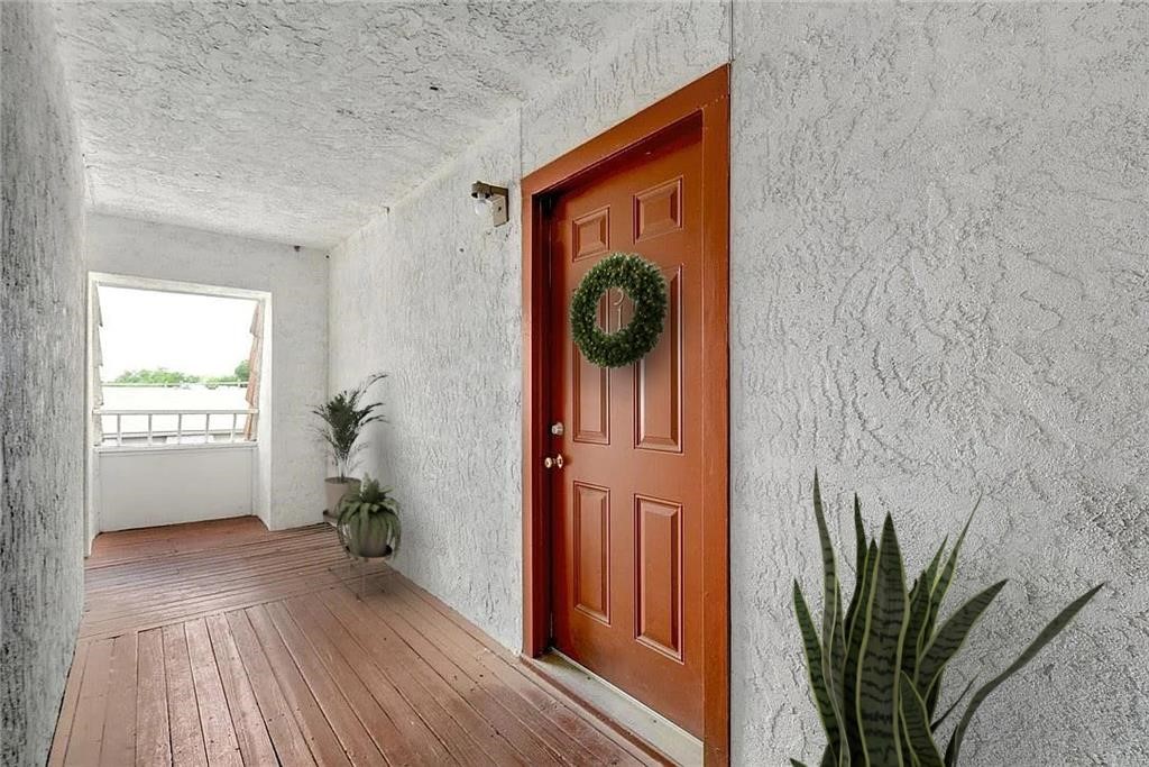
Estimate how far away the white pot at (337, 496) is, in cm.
406.6
